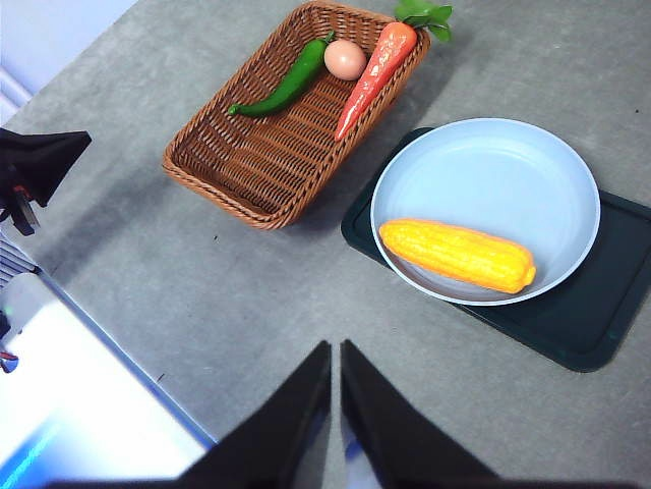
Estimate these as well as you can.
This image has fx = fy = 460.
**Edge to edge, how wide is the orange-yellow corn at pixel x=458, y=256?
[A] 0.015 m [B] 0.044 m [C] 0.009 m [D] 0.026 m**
[B]

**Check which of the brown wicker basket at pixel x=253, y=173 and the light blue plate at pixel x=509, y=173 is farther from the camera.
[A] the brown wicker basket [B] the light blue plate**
[A]

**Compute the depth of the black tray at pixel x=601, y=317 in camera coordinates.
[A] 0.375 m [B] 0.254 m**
[A]

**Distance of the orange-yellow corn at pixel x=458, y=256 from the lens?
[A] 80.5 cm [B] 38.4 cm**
[B]

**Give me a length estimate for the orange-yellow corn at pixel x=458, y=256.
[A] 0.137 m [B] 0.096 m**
[A]

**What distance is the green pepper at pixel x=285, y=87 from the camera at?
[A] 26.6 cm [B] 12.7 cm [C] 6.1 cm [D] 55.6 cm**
[D]

